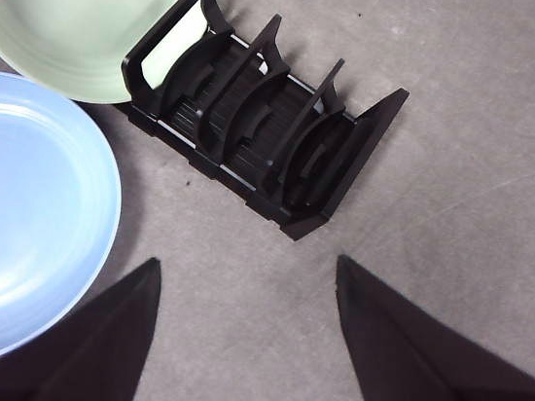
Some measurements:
The straight-line distance between the gripper tips and the blue plate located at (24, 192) is 10.0 inches.
